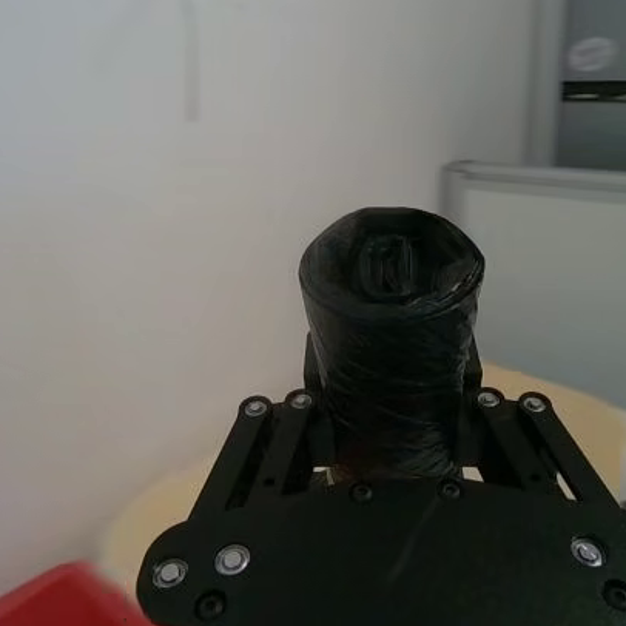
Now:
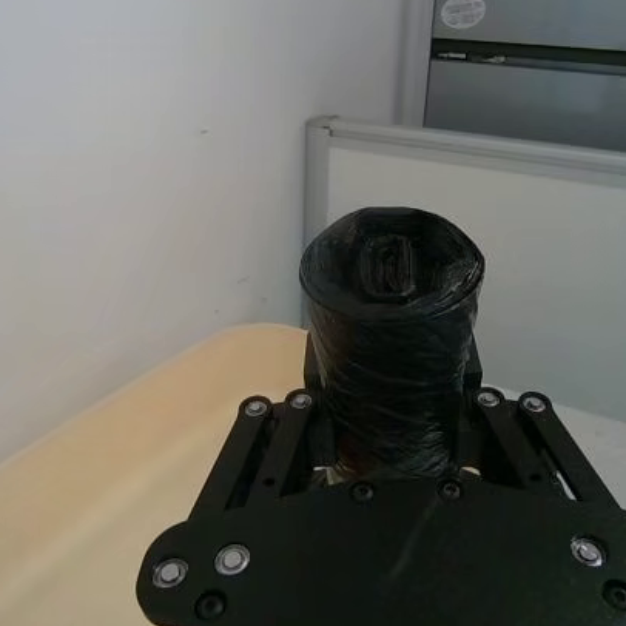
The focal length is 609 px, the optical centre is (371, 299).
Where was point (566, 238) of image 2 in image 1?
out of view
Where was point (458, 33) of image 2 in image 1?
[587, 74]
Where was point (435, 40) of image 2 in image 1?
[565, 83]
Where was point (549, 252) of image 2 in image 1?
out of view
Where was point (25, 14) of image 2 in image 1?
[228, 97]
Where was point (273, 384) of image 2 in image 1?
hidden
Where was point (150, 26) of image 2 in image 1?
[316, 97]
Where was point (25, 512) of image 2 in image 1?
hidden
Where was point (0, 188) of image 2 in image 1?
[204, 233]
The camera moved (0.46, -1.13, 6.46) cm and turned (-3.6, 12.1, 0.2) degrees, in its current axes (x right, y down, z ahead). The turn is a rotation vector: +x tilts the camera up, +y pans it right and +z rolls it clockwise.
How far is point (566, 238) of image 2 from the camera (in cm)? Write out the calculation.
Same point in image 1: out of view, so can't triangulate
Depth ≈ 70.4 cm
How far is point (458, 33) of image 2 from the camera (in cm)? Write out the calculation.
Same point in image 1: (587, 74)
Lens distortion: small
Corrected for the turn = (587, 74) rotated by (3.6, -12.1, -0.2) degrees = (453, 41)
Parallax in y = 41 - 33 = 8 px, too small to triangulate
Depth ≈ 97.6 cm
